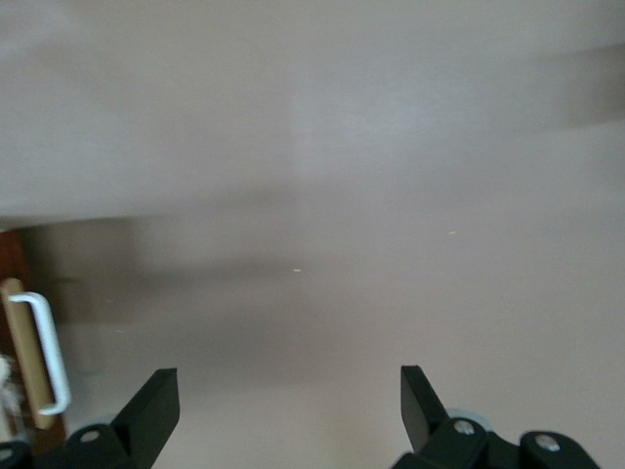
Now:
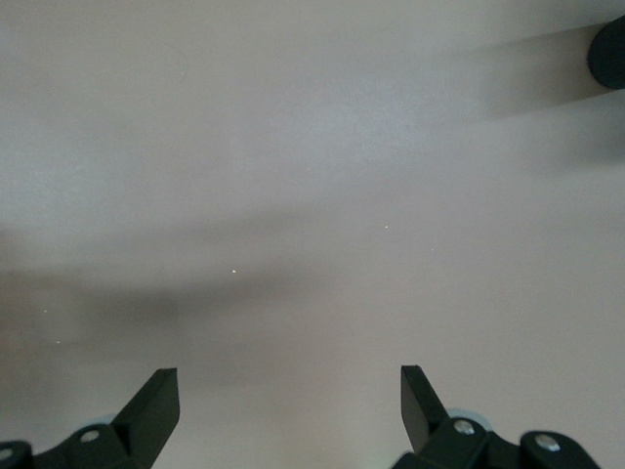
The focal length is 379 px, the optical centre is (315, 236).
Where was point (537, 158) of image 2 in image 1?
[611, 170]
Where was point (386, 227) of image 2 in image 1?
[452, 232]
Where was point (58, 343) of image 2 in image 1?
[119, 332]
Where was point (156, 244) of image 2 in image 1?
[221, 240]
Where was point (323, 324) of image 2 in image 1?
[382, 325]
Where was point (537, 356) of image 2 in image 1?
[592, 366]
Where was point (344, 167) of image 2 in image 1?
[415, 171]
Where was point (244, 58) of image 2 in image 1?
[322, 55]
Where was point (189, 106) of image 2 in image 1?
[263, 103]
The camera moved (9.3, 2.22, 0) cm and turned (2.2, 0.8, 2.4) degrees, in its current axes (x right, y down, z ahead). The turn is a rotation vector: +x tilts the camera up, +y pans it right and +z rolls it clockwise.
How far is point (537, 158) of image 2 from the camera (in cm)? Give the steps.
In image 1: (611, 170)
Lens distortion: small
With the camera's turn undone = (611, 170) rotated by (-2.2, -0.8, -2.4) degrees = (598, 174)
Disparity in x = 598 − 537 = 61 px
Pixels from centre = 598 − 315 = 283 px
Depth = (focal length × move right − pixels from centre × move ahead) ÷ disparity = (379 × 9.3 − 283 × 0) ÷ 61 = (3524.7 − 0) ÷ 61 = 3524.7 ÷ 61 = 57.8 cm
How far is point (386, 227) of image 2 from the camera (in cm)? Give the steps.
In image 1: (452, 232)
Lens distortion: small
With the camera's turn undone = (452, 232) rotated by (-2.2, -0.8, -2.4) degrees = (446, 241)
Disparity in x = 446 − 386 = 60 px
Pixels from centre = 446 − 315 = 131 px
Depth = (focal length × move right − pixels from centre × move ahead) ÷ disparity = (379 × 9.3 − 131 × 0) ÷ 60 = (3524.7 − 0) ÷ 60 = 3524.7 ÷ 60 = 58.7 cm
